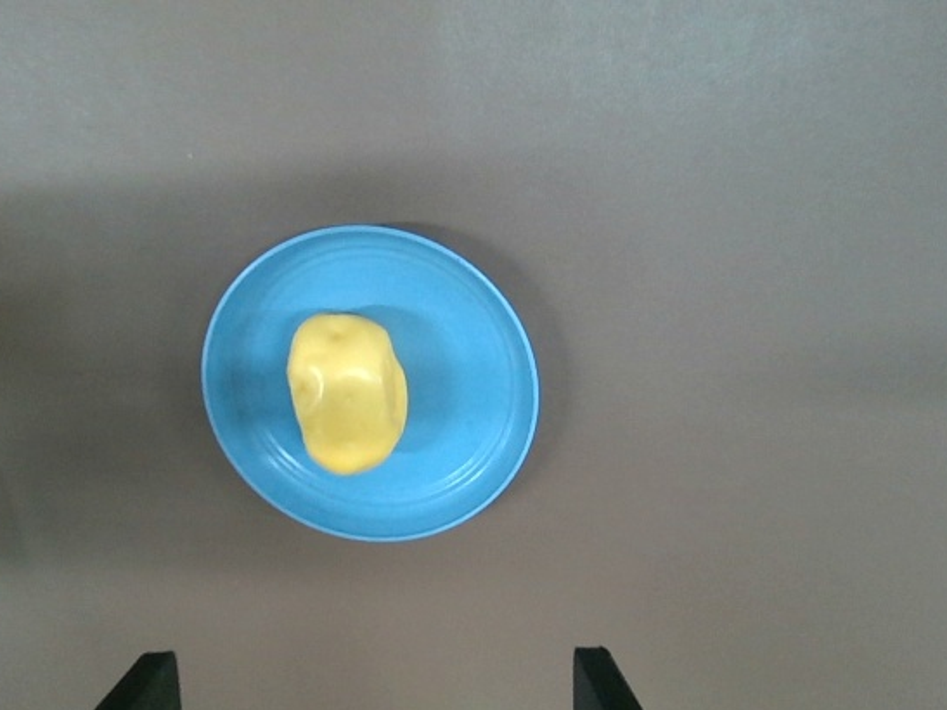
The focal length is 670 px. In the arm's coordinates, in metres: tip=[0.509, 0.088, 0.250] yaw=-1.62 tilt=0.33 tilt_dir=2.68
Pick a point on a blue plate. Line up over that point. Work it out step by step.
Blue plate: pixel (461, 342)
Spot straight below the gripper: (456, 346)
Error right in the picture ~ 0.002 m
Error up in the picture ~ 0.002 m
Picture right, in the arm's axes = (cos(yaw), sin(yaw)) = (cos(-1.62), sin(-1.62)) = (-0.049, -0.999)
Picture up, in the arm's axes = (-sin(yaw), cos(yaw)) = (0.999, -0.049)
Move = error right * picture right + error up * picture up = 0.002 * (-0.049, -0.999) + 0.002 * (0.999, -0.049) = (0.002, -0.002) m
New position = tip + move = (0.509, 0.088) + (0.002, -0.002) = (0.511, 0.086) m
Distance to move = sqrt(0.002**2 + (-0.002)**2) = 0.003 m
Lined up already (within 0.02 m)? 0.003 < 0.02, so yes
